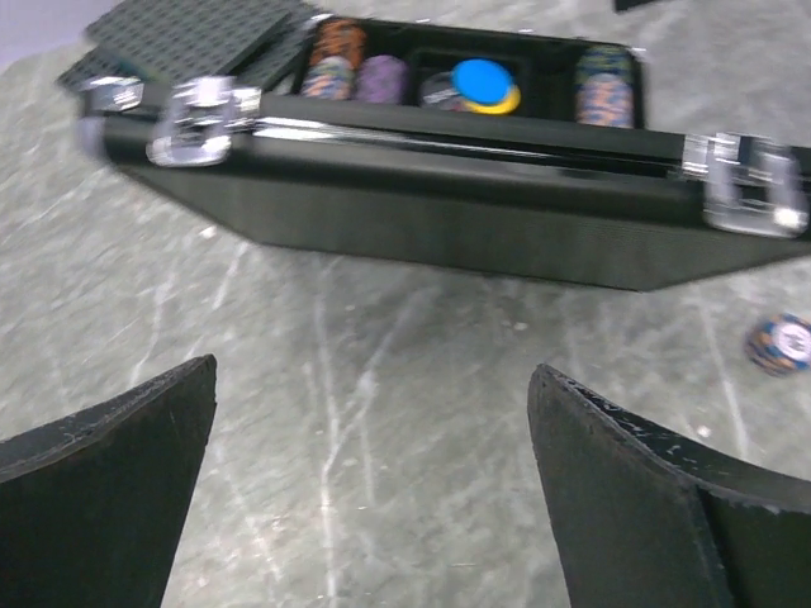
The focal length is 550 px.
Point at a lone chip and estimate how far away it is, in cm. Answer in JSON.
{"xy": [786, 342], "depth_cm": 37.4}
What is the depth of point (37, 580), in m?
0.076
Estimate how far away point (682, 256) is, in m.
0.240
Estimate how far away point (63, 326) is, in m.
0.412
